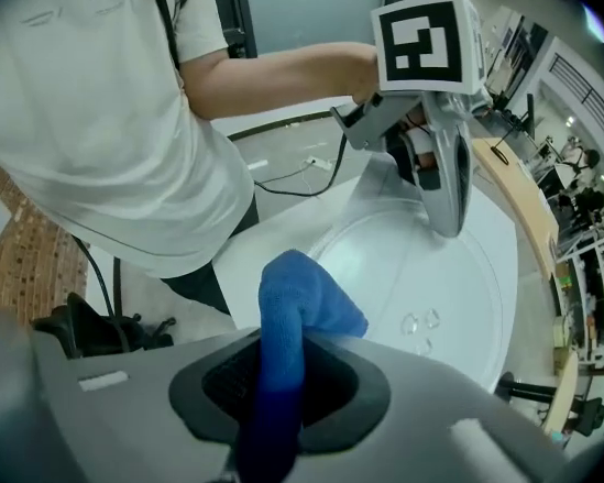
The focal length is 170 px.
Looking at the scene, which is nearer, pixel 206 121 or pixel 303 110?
pixel 206 121

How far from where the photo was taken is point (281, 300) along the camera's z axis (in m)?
0.09

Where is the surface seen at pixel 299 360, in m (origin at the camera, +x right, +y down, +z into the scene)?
(0.000, 0.061, 0.074)

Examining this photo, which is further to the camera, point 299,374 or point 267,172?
point 267,172

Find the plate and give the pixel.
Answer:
(431, 287)

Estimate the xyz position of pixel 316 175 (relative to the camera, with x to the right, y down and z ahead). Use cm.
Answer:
(13.6, -60.6, 146.8)

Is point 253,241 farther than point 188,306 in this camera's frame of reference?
No

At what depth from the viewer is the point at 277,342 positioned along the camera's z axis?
0.08m

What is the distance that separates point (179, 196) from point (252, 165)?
151.3 centimetres

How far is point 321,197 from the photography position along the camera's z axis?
474mm

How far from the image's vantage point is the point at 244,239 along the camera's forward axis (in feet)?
1.42

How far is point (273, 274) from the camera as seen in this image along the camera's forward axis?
0.10m

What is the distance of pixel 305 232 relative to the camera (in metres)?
0.43

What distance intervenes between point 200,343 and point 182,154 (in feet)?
0.84

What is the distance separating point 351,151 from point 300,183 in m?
0.72

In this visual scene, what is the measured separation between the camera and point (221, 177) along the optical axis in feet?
0.92

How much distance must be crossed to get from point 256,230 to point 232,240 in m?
0.07

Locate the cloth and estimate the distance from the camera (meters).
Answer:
[292,309], 0.089 meters

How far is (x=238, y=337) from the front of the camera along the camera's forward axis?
8.2 centimetres
